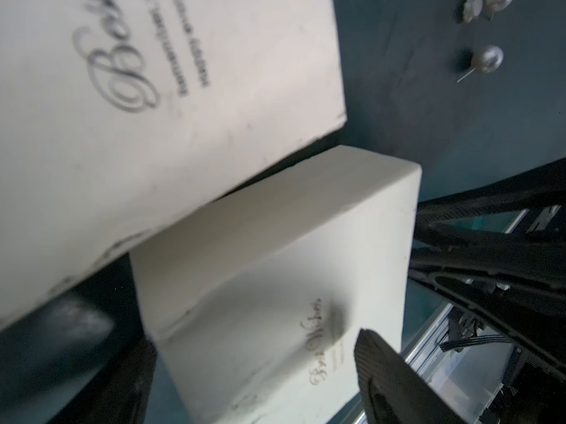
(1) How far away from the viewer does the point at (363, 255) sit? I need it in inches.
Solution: Depth: 3.8in.
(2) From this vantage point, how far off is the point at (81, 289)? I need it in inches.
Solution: Around 3.1in.
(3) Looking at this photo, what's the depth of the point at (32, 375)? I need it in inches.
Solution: About 3.1in from the camera.
